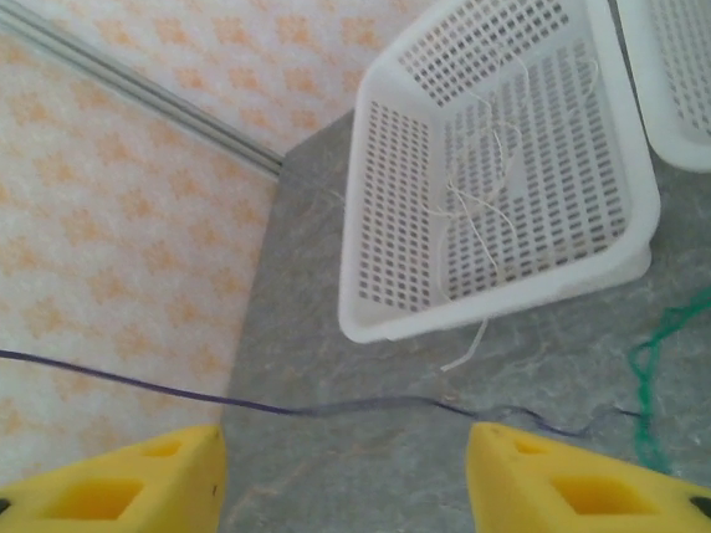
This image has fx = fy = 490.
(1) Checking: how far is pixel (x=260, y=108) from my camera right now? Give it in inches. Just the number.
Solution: 32.7
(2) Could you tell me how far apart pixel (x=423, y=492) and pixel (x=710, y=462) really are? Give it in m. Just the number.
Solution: 0.222
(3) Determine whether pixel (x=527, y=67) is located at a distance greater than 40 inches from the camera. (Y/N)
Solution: N
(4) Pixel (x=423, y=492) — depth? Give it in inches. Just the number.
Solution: 16.9
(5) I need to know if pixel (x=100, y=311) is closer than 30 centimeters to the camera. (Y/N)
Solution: N
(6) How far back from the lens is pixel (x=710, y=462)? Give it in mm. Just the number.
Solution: 289
